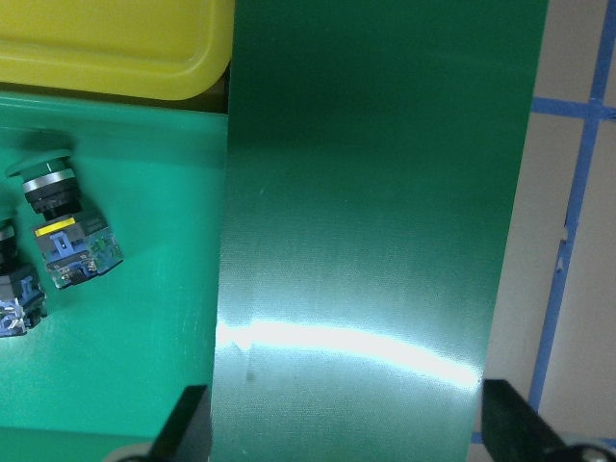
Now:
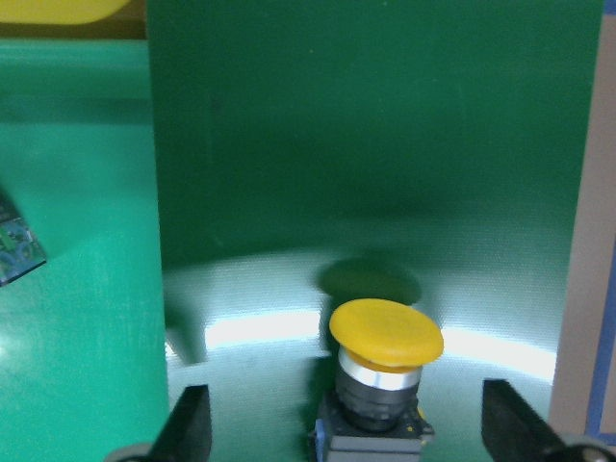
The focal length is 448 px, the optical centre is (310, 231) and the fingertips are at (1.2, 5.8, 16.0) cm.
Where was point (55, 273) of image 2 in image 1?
[128, 270]
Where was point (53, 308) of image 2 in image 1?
[123, 295]
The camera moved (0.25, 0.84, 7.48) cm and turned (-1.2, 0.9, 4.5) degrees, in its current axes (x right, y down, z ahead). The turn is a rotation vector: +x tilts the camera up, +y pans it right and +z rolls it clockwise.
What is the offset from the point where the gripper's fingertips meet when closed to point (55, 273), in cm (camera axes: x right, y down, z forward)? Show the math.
Match in image 1: (128, 270)
Lens distortion: small
Corrected for the turn = (128, 270) rotated by (1.2, -0.9, -4.5) degrees = (123, 275)
Parallax in x = 123 - 55 = 68 px
Pixels from centre = 123 - 310 = -187 px
Depth = (focal length × move right - pixels from centre × move ahead) / parallax = (448 × 0.25 - (-187) × 7.48) / 68 = (112 - (-1398.76)) / 68 = 1510.76 / 68 = 22.2 cm
Right of the camera = (x - centre x) × depth / focal length = (55 - 310) × 22.2 / 448 = -12.6 cm
Down from the camera = (y - centre y) × depth / focal length = (273 - 231) × 22.2 / 448 = 2.1 cm
From the fingertips = (right, down, depth) - fingertips = (-12.6, 2.1, 22.2) - (1.2, 5.8, 16.0) = (-13.8, -3.7, 6.2) cm
If I closed now, would that point be between the fingertips? no
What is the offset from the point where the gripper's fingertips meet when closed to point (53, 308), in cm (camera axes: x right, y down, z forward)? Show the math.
Match in image 1: (123, 295)
Lens distortion: small
Corrected for the turn = (123, 295) rotated by (1.2, -0.9, -4.5) degrees = (121, 301)
Parallax in x = 121 - 53 = 68 px
Pixels from centre = 121 - 310 = -189 px
Depth = (focal length × move right - pixels from centre × move ahead) / parallax = (448 × 0.25 - (-189) × 7.48) / 68 = (112 - (-1413.72)) / 68 = 1525.72 / 68 = 22.4 cm
Right of the camera = (x - centre x) × depth / focal length = (53 - 310) × 22.4 / 448 = -12.8 cm
Down from the camera = (y - centre y) × depth / focal length = (308 - 231) × 22.4 / 448 = 3.9 cm
From the fingertips = (right, down, depth) - fingertips = (-12.8, 3.9, 22.4) - (1.2, 5.8, 16.0) = (-14.0, -1.9, 6.4) cm
If I closed now, would that point be between the fingertips? no
